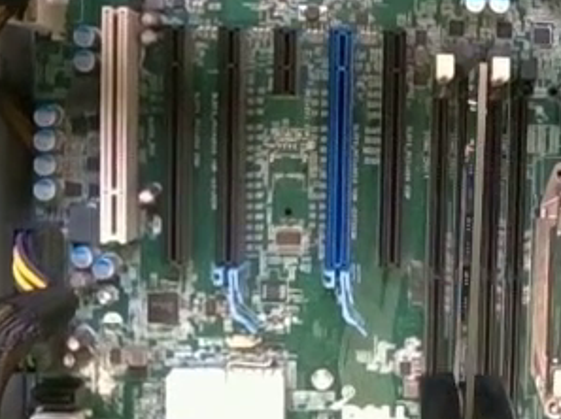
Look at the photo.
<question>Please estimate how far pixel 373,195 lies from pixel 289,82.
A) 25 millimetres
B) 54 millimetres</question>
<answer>B</answer>
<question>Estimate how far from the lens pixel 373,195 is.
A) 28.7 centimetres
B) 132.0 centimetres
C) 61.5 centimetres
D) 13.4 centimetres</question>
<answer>A</answer>
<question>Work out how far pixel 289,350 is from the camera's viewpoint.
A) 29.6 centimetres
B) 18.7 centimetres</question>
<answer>A</answer>
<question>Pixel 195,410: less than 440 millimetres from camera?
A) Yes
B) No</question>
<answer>A</answer>
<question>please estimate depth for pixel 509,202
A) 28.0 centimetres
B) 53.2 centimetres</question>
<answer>A</answer>
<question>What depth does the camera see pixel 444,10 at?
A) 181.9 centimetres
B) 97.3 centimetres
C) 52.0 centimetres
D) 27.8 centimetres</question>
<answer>D</answer>
